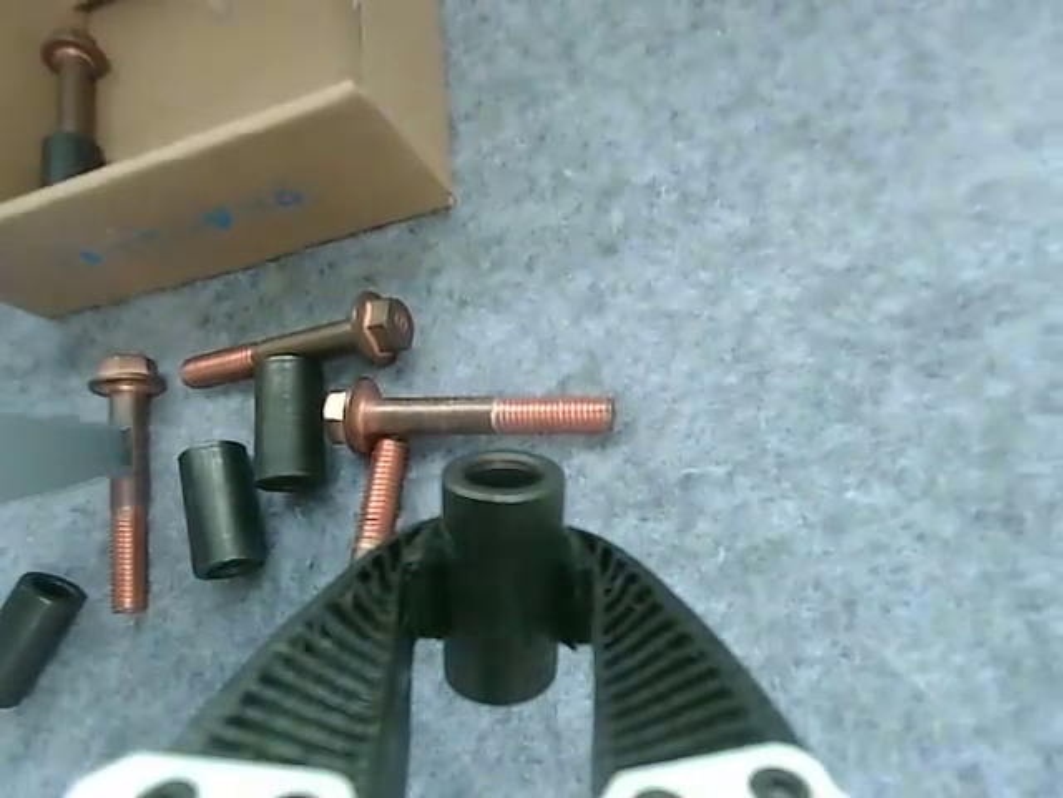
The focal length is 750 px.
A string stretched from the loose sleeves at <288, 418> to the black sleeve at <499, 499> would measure 4.6 inches.
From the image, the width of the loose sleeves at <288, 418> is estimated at 0.7 inches.
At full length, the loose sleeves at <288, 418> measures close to 1.5 inches.
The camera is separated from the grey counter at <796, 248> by 7.3 inches.
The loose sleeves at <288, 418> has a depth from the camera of 7.9 inches.
